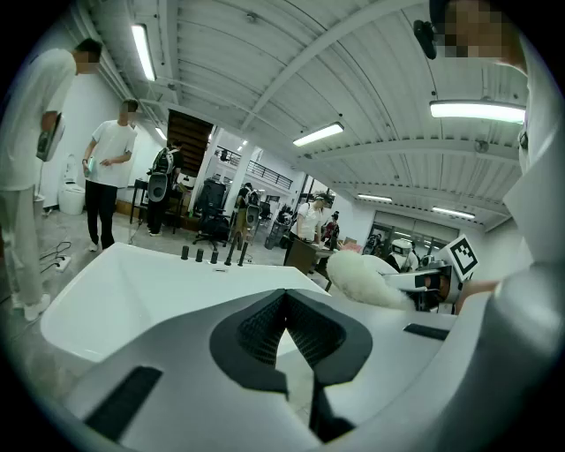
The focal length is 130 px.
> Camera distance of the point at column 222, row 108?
~219.4 cm.
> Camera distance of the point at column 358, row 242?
~499.5 cm.
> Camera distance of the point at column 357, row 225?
~514.6 cm.
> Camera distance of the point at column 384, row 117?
~138.9 cm.
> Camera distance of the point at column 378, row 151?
~198.5 cm.
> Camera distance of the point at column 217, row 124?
~250.8 cm.
